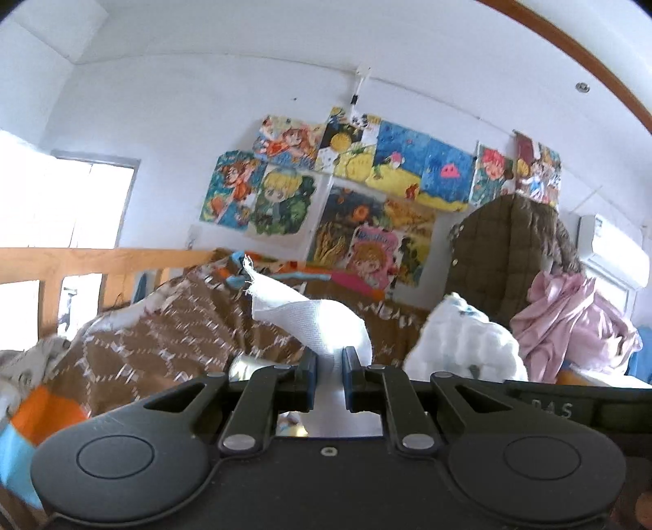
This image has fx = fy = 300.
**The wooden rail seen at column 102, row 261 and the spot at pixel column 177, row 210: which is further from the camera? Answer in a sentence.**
Given the wooden rail seen at column 102, row 261 and the spot at pixel column 177, row 210, the farther one from the lens is the spot at pixel column 177, row 210.

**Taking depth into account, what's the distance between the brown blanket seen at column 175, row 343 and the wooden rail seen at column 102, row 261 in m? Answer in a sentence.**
The estimated distance from the wooden rail seen at column 102, row 261 to the brown blanket seen at column 175, row 343 is 0.24 meters.

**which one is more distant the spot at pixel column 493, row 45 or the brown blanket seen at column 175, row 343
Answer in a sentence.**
Given the spot at pixel column 493, row 45 and the brown blanket seen at column 175, row 343, the farther one from the lens is the spot at pixel column 493, row 45.

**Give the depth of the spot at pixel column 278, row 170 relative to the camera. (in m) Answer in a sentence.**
Measured from the camera, the spot at pixel column 278, row 170 is 1.37 meters away.

